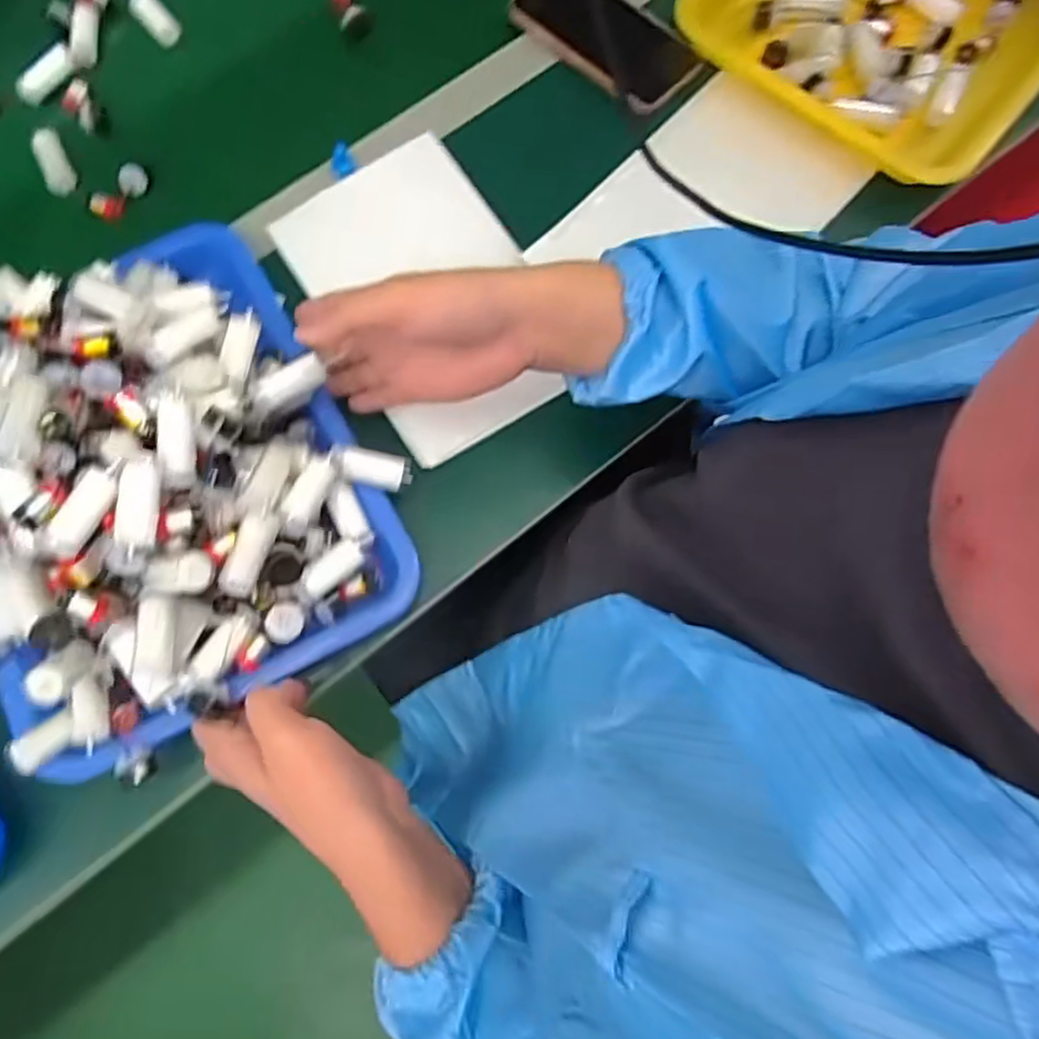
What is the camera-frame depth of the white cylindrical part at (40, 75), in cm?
60.5
